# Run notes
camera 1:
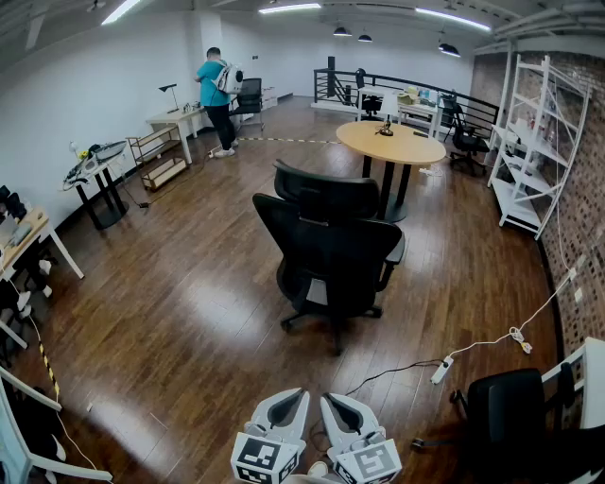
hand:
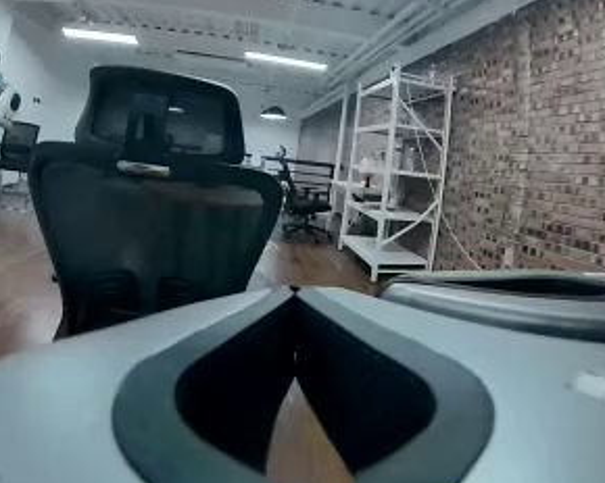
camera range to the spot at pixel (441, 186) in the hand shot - 2.93 m
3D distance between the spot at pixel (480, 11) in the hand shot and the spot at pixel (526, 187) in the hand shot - 1.70 m
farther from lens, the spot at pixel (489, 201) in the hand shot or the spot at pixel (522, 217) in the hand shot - the spot at pixel (489, 201) in the hand shot
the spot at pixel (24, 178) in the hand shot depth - 4.10 m
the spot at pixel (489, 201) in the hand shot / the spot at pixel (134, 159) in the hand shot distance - 2.60 m
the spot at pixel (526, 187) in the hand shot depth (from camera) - 1.98 m
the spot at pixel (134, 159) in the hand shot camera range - 0.50 m
